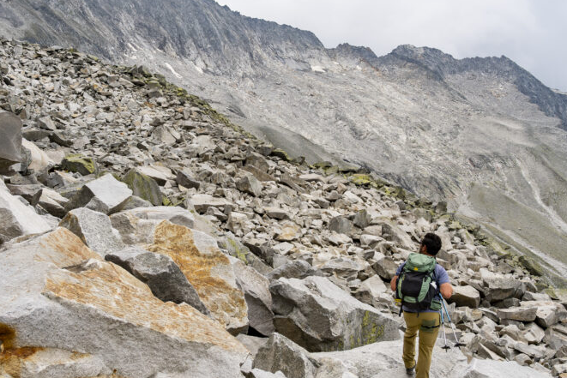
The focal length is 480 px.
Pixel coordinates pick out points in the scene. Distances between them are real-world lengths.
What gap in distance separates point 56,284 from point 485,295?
12.5 metres

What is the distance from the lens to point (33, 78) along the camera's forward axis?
22006mm

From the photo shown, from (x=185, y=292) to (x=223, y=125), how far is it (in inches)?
794

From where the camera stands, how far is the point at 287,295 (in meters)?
7.86

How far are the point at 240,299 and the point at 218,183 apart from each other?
10.2 meters

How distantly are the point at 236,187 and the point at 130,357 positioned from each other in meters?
13.0

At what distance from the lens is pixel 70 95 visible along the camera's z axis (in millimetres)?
21888

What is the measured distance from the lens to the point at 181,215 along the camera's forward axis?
9.13 metres

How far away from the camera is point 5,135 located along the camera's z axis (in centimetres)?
1003

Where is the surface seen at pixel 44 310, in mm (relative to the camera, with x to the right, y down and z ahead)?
(-1974, 1008, 3713)

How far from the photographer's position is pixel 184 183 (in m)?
15.5

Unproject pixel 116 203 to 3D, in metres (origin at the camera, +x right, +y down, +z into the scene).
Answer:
(-3.34, 0.29, 9.14)

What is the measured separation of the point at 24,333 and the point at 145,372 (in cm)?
113

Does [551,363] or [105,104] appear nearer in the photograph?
[551,363]

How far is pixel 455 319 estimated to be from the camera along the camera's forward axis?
12.1 meters

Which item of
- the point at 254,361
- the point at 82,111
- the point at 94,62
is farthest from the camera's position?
the point at 94,62

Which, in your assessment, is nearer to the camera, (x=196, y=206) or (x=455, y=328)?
(x=455, y=328)

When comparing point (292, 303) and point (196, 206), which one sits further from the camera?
point (196, 206)

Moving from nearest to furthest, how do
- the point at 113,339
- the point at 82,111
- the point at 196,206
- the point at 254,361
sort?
the point at 113,339 → the point at 254,361 → the point at 196,206 → the point at 82,111

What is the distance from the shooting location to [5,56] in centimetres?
2310

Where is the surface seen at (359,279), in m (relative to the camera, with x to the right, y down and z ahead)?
(1.90, 2.32, 12.73)

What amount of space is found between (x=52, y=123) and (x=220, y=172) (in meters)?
6.70
